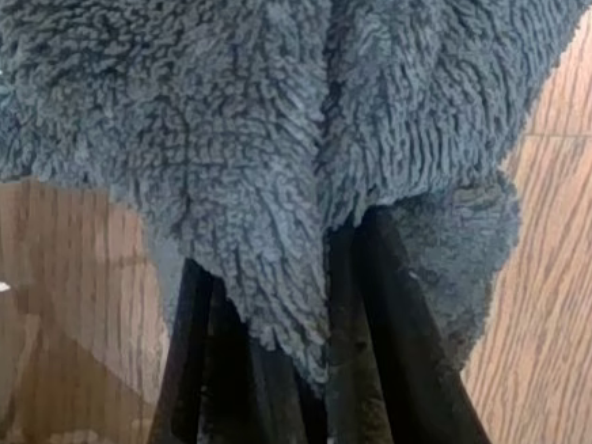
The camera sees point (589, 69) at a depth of 49.3cm.
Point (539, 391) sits 59.4cm from the camera.
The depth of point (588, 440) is 62.2cm.
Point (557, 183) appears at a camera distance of 52.3cm.
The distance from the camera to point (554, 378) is 59.1cm.
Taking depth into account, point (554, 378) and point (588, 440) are 6.5cm apart.
